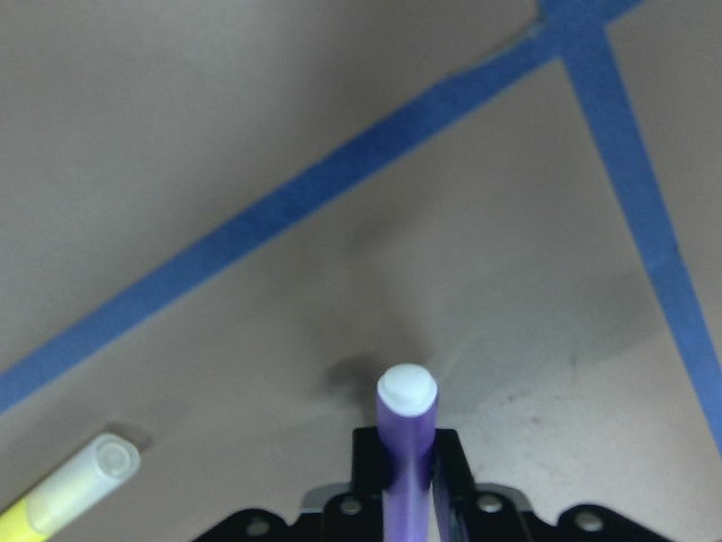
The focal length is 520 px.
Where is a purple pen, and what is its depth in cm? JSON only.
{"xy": [406, 452], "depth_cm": 14.0}
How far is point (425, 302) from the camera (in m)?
0.143
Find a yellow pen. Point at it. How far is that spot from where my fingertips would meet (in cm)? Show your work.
Where the fingertips would meet: at (404, 460), depth ≈ 16.0 cm
Yellow pen: at (69, 490), depth ≈ 15.3 cm
Forward = object depth − fingertip depth = 15.3 − 16.0 = -0.7 cm
Right of the fingertips ≈ -9.9 cm
Down from the fingertips ≈ 0.6 cm
Straight-line distance = √(forward² + right² + down²) = √((-0.7)² + (-9.9)² + 0.6²) = 9.9 cm
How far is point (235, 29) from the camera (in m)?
0.103
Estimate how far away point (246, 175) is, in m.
0.119
